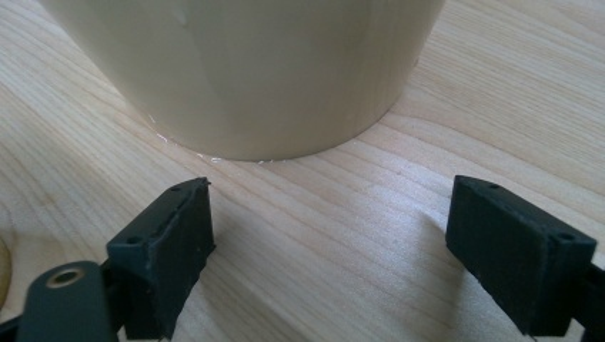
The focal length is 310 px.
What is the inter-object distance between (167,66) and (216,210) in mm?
51

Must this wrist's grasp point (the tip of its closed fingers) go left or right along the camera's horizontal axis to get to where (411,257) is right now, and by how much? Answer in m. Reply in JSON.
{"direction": "right", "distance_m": 0.027}

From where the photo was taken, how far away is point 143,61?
0.257ft

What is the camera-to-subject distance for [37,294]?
0.05 m

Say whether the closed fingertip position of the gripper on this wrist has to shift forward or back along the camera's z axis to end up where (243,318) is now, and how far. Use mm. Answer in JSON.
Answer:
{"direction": "back", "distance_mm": 21}

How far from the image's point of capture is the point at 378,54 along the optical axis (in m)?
0.09

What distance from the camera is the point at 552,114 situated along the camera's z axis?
0.13 metres

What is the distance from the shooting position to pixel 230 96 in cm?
8.5

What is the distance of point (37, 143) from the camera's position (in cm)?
12.2

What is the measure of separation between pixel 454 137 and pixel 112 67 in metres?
0.12

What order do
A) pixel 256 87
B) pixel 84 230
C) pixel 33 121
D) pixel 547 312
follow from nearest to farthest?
pixel 547 312, pixel 256 87, pixel 84 230, pixel 33 121

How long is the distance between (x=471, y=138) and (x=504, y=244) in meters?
0.07

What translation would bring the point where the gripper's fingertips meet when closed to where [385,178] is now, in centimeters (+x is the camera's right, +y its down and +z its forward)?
(2.2, -0.4, 0.1)

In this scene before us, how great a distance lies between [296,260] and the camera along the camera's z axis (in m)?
0.10

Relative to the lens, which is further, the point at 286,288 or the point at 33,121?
the point at 33,121

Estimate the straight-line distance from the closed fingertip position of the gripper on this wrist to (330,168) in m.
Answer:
0.008

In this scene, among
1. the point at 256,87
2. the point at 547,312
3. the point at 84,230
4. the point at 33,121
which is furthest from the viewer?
the point at 33,121

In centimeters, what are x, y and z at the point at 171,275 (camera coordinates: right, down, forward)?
(-2.7, 2.2, 6.3)

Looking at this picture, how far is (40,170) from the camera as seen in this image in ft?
0.38

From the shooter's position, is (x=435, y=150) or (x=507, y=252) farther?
(x=435, y=150)

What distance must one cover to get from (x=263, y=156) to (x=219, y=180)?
1.9 cm

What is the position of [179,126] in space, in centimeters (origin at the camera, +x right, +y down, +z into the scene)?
(-4.1, -1.5, 10.5)

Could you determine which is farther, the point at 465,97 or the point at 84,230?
the point at 465,97

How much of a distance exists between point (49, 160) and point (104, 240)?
0.04m

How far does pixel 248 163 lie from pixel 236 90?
4.0 cm

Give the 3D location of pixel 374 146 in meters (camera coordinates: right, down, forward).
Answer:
(0.028, -0.010, 0.121)

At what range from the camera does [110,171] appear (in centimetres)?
11.6
